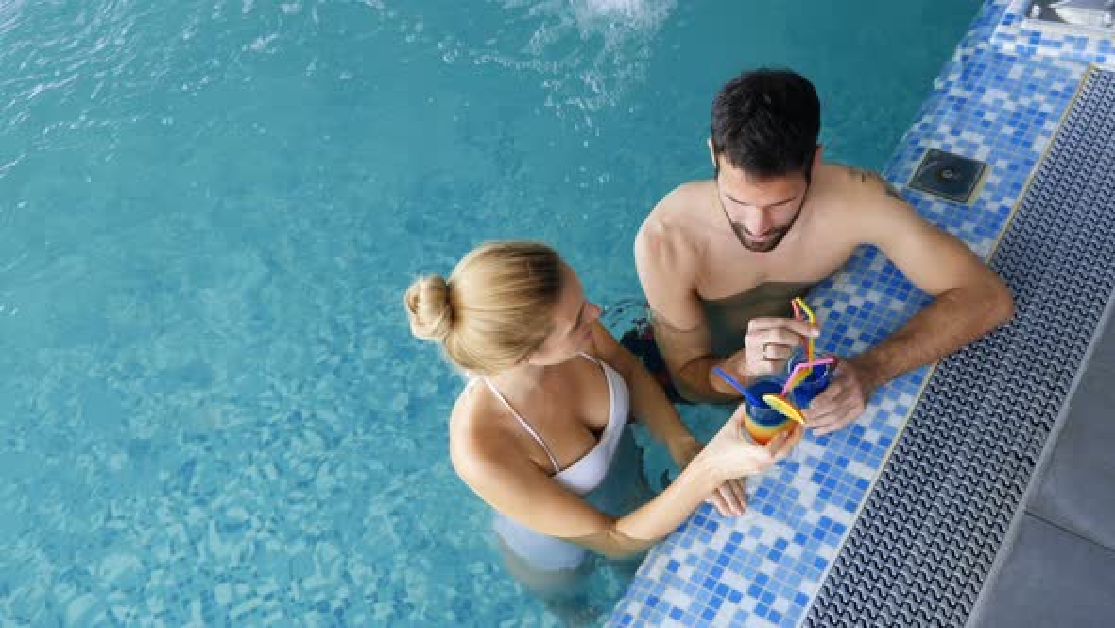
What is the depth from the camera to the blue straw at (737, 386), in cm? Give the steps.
Opposite edges: (714, 370), (765, 406)
True size across the line of sight ≈ 13.2 cm
Size in pixels = sqrt((765 - 714)^2 + (406 - 370)^2) = 62 px
Focal length ≈ 990 px
Depth = focal length * true size / size in pixels = 990 * 13.2 / 62 = 210.8 cm
